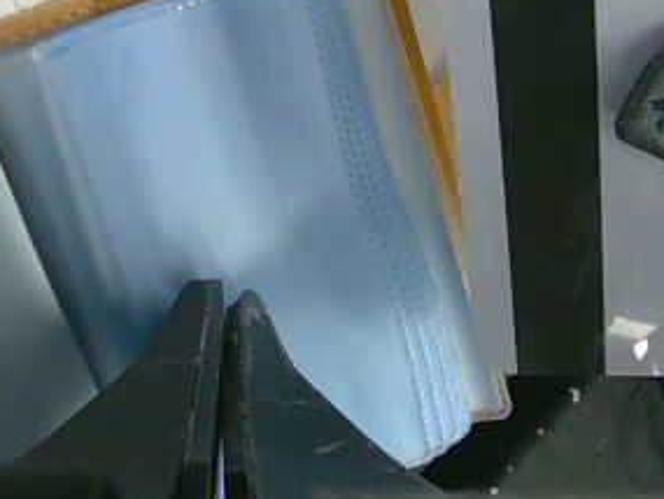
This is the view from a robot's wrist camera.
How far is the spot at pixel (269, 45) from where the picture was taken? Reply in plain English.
The z-distance from the camera to the spot at pixel (269, 45) is 147 mm.
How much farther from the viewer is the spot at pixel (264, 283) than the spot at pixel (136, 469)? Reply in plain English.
Subtracting the depth of the spot at pixel (136, 469) from that of the spot at pixel (264, 283) gives 76 mm.
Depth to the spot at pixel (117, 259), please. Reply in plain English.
Measured from the camera, the spot at pixel (117, 259) is 135 mm away.
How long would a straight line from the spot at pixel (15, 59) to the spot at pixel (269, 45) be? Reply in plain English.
The real-world distance between the spot at pixel (15, 59) and the spot at pixel (269, 45) is approximately 43 mm.
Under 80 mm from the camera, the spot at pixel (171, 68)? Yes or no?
no
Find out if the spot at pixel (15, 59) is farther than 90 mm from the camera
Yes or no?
yes
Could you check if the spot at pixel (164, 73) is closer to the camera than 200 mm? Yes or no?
yes
